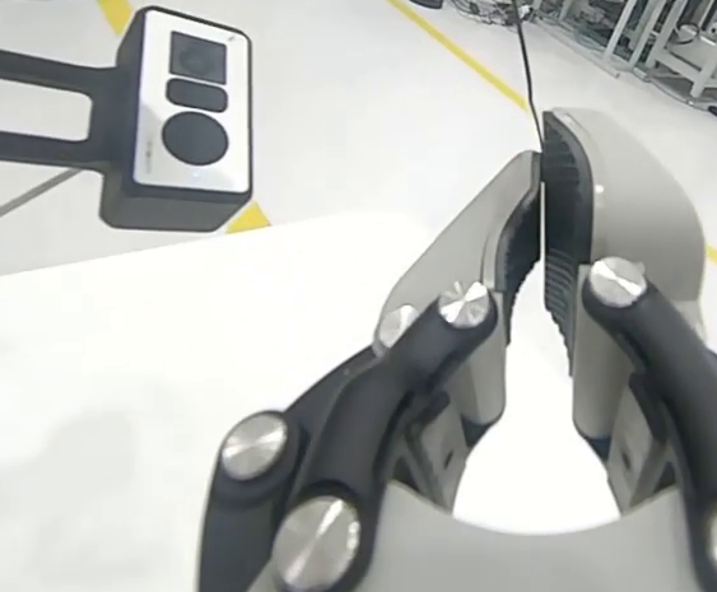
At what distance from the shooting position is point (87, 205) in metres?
1.488

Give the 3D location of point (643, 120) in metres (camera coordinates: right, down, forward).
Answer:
(1.540, -0.930, 2.763)

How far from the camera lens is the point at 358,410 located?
0.080m

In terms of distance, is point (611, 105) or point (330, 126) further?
point (611, 105)

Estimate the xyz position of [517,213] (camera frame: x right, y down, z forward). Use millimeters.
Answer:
(30, -15, 105)

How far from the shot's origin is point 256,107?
1974 mm

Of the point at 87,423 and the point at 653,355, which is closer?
the point at 653,355

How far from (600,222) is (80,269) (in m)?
0.422

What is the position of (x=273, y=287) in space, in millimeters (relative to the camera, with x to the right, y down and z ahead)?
(-57, -12, 475)

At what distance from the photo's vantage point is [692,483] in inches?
2.37

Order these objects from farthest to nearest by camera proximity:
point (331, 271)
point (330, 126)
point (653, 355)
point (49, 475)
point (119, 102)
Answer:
1. point (330, 126)
2. point (331, 271)
3. point (49, 475)
4. point (119, 102)
5. point (653, 355)

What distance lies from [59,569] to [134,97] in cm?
23.1

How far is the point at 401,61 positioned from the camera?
2.552 metres

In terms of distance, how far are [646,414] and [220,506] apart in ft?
0.170

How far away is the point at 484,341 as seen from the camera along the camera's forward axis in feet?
0.274

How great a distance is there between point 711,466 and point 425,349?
0.039m

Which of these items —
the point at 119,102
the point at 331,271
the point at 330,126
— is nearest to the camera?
the point at 119,102

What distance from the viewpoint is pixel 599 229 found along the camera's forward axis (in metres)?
0.093

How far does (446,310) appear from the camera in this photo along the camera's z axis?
0.088 metres

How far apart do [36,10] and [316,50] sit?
35.39 inches

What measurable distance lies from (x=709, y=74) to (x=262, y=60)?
2.787 m

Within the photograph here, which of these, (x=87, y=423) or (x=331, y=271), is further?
(x=331, y=271)

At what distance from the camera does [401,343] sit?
0.085 metres
